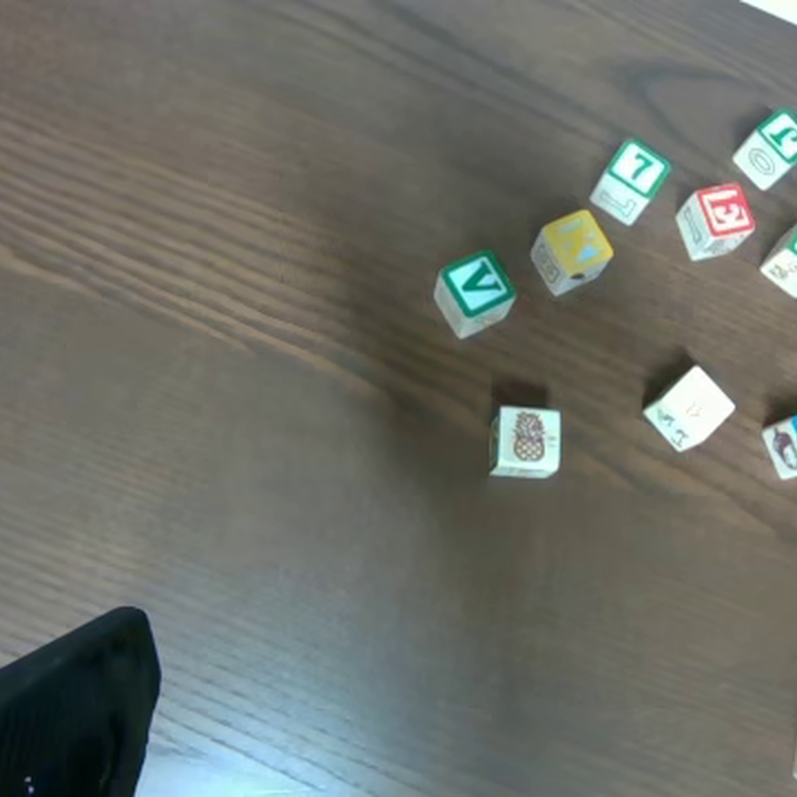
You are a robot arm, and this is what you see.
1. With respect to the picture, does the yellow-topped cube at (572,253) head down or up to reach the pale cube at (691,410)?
down
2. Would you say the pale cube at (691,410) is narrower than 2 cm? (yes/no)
no
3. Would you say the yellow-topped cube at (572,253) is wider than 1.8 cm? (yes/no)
yes
